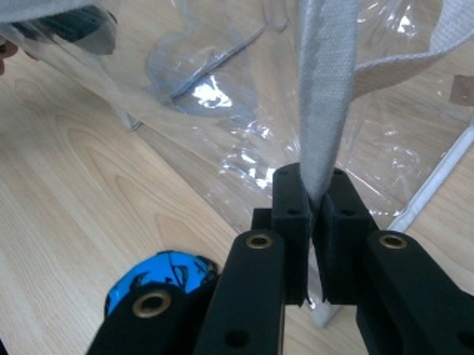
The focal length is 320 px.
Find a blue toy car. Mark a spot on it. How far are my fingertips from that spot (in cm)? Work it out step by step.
Where the fingertips would meet: pixel (300, 196), depth ≈ 11.2 cm
Blue toy car: pixel (179, 269), depth ≈ 20.9 cm
Ahead = object depth - fingertip depth = 20.9 - 11.2 = 9.7 cm
Right of the fingertips ≈ -7.1 cm
Down from the fingertips ≈ 5.4 cm
Straight-line distance = sqrt(ahead^2 + right^2 + down^2) = sqrt(9.7^2 + (-7.1)^2 + 5.4^2) = 13.2 cm
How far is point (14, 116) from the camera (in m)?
0.337
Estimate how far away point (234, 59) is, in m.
0.342
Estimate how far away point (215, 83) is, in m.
0.326
